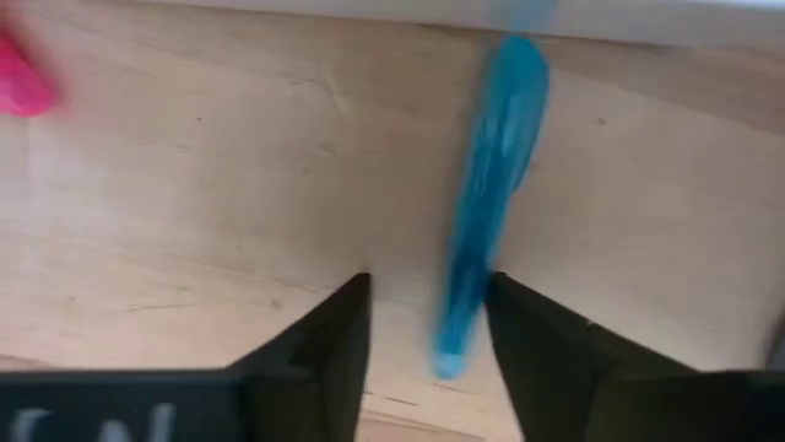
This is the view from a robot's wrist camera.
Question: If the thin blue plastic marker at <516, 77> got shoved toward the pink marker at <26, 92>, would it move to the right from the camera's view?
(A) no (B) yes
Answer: (A)

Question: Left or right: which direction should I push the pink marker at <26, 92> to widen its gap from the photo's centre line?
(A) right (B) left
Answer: (B)

